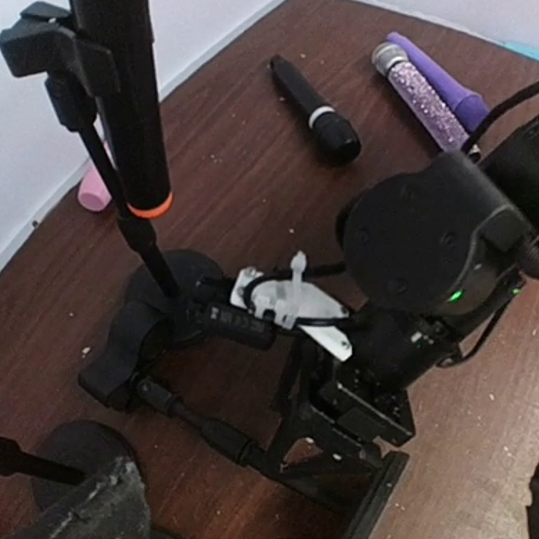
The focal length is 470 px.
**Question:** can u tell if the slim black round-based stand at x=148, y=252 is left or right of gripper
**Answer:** Left.

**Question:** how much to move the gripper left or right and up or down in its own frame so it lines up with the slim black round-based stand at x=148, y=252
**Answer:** 0.157 meters to the left, 0.066 meters down.

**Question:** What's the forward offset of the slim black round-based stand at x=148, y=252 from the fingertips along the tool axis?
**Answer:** About 0.268 meters.

